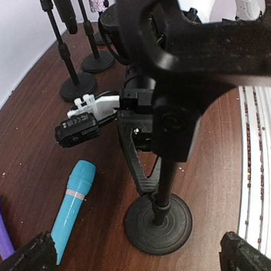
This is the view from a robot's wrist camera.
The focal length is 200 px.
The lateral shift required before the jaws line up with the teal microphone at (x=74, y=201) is 11cm to the left.
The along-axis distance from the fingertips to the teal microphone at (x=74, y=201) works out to 19cm.
